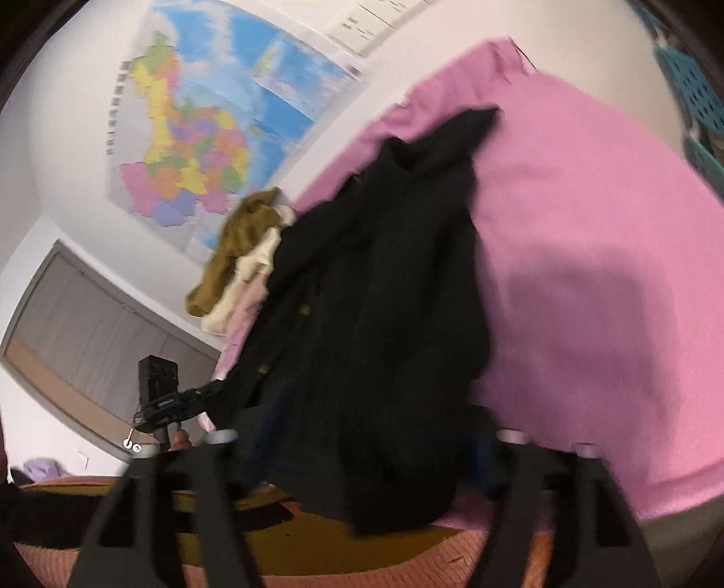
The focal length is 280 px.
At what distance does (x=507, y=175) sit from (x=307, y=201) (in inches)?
22.13

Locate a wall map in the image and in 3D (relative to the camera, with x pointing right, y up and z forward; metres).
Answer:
(203,135), at (-0.405, 0.449, 0.516)

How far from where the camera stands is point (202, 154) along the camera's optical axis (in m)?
0.566

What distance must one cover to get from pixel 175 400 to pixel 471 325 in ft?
1.239

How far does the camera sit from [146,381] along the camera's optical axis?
32.2 cm

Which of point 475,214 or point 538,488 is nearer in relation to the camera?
point 538,488

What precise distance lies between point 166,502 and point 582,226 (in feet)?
0.694

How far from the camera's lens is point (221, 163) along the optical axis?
58.9cm

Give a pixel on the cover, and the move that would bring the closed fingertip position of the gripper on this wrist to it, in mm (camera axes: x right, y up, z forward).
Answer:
(588, 225), offset (118, 83, -22)

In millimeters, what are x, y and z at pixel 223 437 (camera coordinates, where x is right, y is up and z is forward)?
(-46, -41, 77)

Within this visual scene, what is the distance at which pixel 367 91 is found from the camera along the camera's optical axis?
412 millimetres

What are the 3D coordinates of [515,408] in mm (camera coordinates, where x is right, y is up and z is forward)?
(66, -41, 103)

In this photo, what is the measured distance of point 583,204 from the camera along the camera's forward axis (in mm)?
113

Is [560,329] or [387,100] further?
[387,100]

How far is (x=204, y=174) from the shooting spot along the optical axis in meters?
0.622

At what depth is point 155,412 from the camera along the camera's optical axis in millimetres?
295

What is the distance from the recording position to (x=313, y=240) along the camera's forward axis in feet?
1.140

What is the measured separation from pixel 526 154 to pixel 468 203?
0.223 feet
